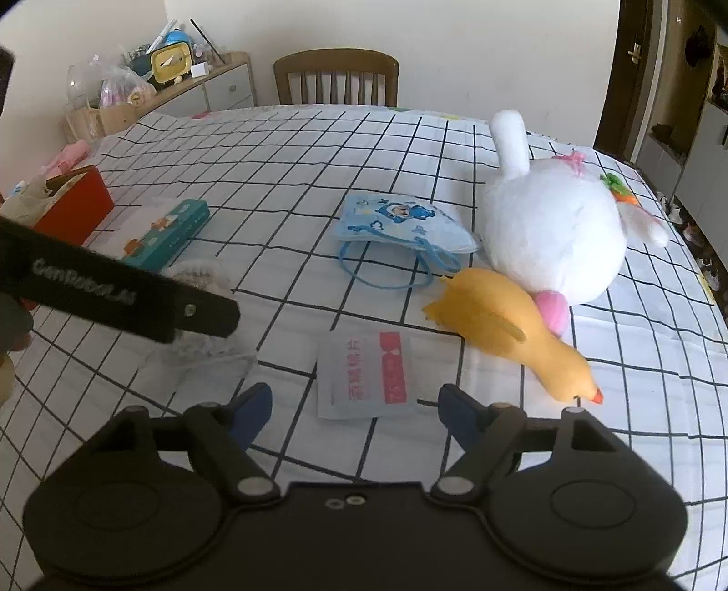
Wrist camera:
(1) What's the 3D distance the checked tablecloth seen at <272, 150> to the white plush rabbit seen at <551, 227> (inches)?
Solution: Approximately 13.1 inches.
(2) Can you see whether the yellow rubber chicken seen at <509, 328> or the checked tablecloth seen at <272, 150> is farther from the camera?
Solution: The checked tablecloth is farther.
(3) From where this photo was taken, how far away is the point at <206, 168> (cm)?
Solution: Looks like 35.9 centimeters.
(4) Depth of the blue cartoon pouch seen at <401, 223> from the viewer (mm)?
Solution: The camera is 248 millimeters from the blue cartoon pouch seen at <401, 223>.
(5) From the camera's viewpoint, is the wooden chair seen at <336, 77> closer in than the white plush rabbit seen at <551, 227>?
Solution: Nope.
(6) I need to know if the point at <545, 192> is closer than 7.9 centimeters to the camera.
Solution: Nope.
